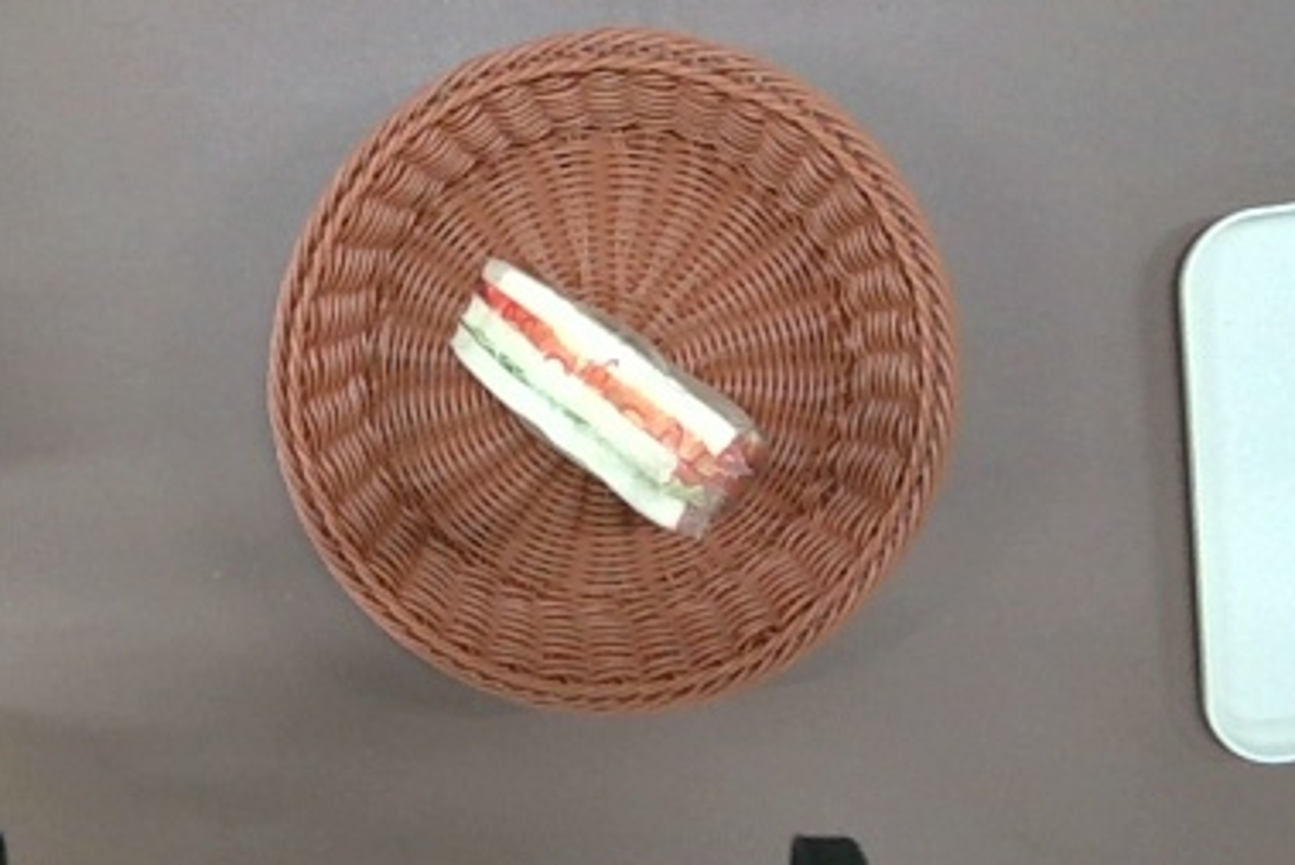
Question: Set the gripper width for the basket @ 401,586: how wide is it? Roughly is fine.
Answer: Approximately 29 cm

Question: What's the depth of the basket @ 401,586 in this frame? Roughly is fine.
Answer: Approximately 60 cm

